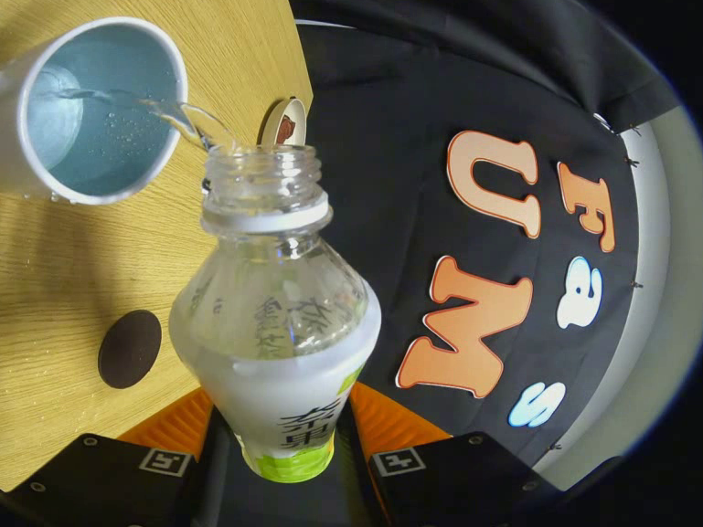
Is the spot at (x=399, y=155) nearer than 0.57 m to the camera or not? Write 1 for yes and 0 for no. 0
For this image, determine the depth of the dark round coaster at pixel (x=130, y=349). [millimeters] About 268 mm
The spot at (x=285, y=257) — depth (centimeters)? About 7.4 cm
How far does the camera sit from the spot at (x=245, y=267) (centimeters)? About 7.2 cm
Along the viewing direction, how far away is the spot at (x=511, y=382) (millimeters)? About 655 mm
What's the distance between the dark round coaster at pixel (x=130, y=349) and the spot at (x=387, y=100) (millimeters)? About 904 mm
